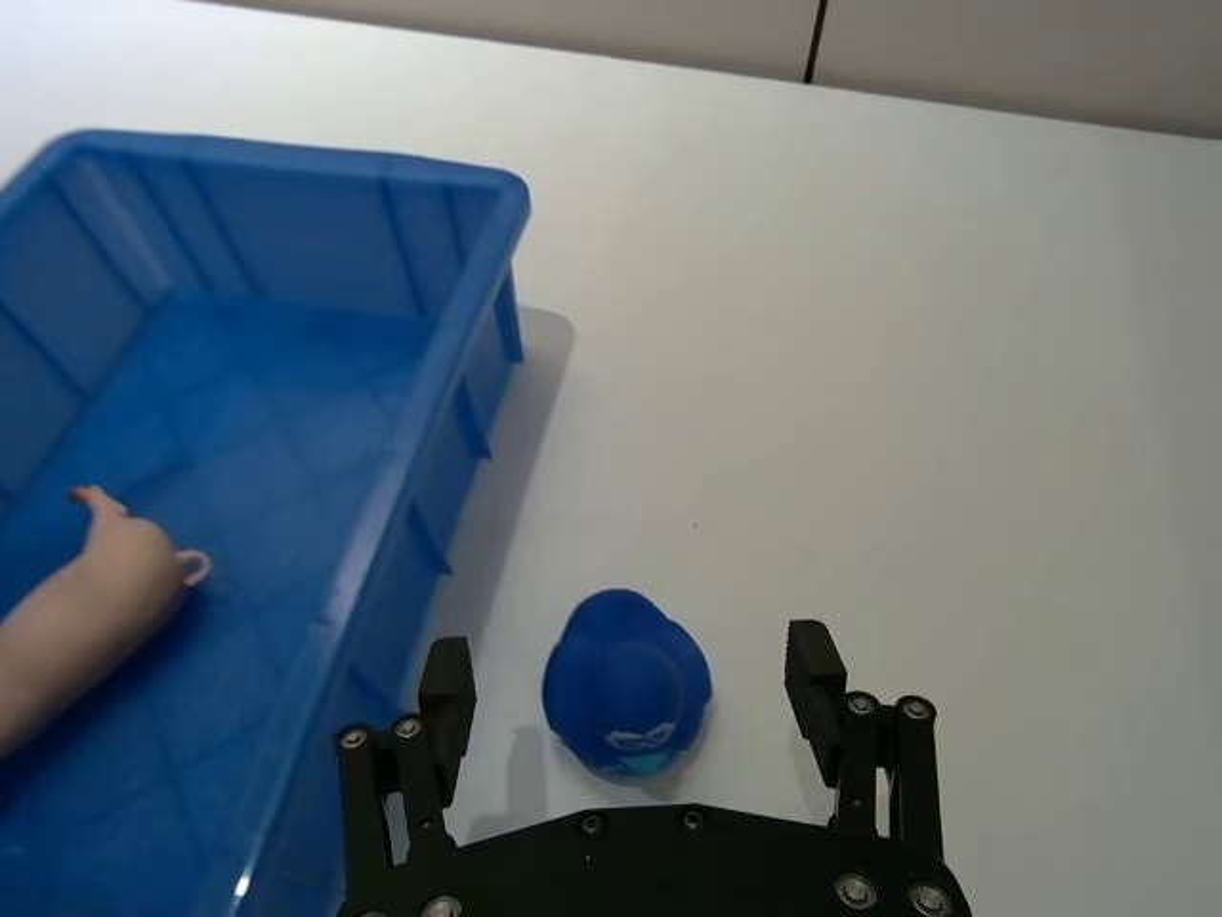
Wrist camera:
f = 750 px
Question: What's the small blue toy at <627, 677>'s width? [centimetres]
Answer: 4.7 cm

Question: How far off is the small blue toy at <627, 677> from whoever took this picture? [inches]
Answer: Roughly 7.4 in from the viewpoint.

